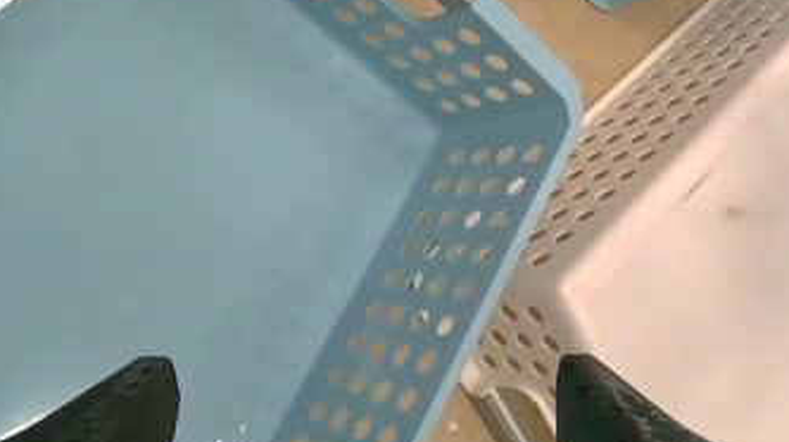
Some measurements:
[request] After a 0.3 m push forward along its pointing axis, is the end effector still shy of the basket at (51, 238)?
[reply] No
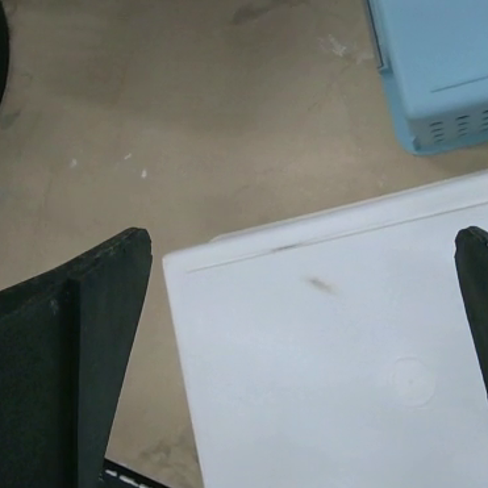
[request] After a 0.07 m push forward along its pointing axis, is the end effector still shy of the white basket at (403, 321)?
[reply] No
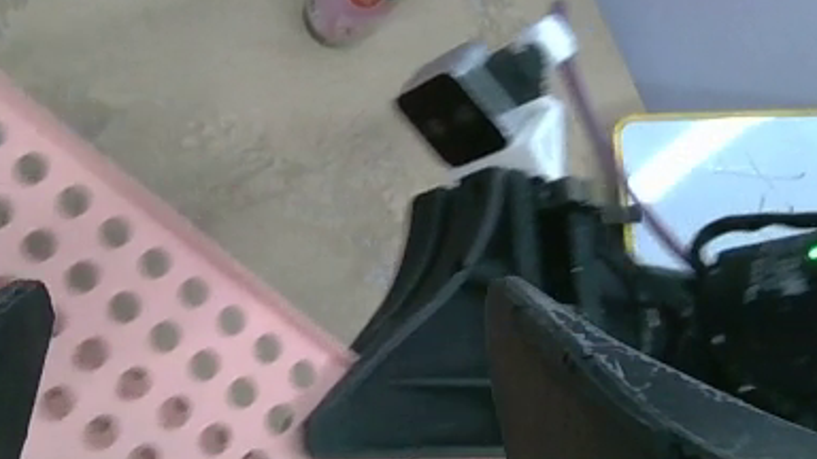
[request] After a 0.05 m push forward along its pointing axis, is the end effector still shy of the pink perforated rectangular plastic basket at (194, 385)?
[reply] No
